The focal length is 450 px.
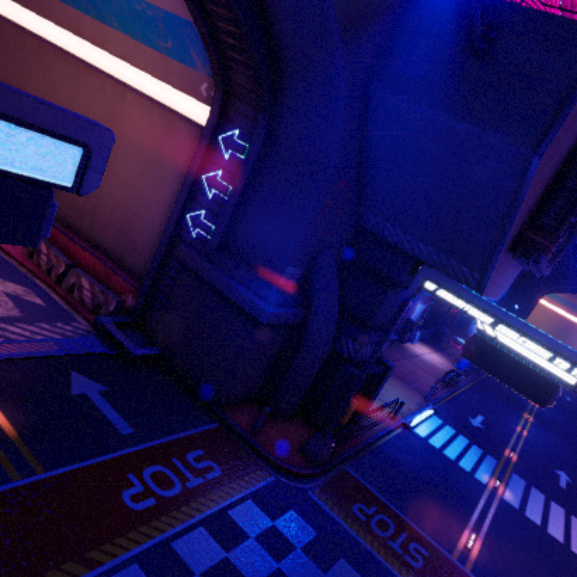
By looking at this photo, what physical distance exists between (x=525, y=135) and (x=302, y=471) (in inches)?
432

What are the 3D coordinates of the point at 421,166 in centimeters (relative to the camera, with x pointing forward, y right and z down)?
(1279, 378, -335)

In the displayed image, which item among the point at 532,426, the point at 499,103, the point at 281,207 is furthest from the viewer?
the point at 532,426

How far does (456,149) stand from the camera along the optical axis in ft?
38.3

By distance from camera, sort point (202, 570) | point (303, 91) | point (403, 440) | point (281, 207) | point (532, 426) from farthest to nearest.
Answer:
point (532, 426) > point (403, 440) > point (281, 207) > point (303, 91) > point (202, 570)

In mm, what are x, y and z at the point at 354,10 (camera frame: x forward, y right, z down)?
(10975, 1565, -6283)

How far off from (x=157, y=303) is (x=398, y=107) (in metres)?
10.6

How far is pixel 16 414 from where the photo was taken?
11.1 m

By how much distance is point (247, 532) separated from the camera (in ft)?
34.7

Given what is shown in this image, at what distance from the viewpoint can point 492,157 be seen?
435 inches

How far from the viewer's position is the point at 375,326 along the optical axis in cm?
1689

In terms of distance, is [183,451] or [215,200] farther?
[215,200]

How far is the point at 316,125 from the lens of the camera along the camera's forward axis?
13362 mm

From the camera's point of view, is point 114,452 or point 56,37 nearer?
point 114,452

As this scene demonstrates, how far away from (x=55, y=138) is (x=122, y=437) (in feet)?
28.5

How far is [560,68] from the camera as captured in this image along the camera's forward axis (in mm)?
10086

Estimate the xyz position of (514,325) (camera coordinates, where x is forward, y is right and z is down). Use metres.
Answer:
(11.47, 6.01, 1.00)

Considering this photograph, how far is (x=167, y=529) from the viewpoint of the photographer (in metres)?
9.71

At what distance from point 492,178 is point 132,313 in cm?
1322

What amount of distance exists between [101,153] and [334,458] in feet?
41.0

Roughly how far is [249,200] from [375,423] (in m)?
10.9

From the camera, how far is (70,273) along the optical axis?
17870 mm

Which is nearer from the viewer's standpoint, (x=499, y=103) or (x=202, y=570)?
(x=202, y=570)
